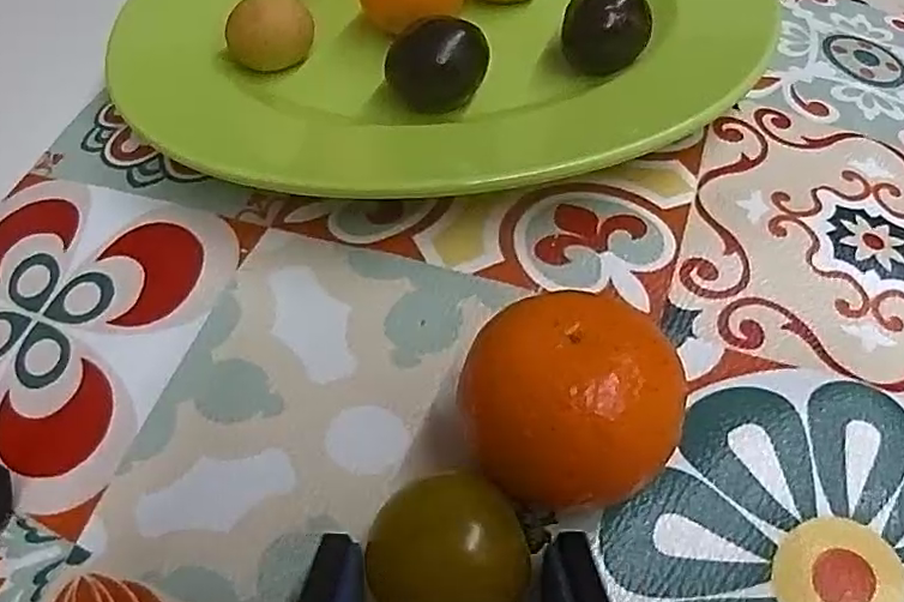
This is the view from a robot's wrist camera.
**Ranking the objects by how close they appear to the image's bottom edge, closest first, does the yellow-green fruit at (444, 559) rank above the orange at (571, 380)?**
Yes

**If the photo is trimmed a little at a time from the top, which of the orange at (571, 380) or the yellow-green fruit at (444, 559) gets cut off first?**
The orange

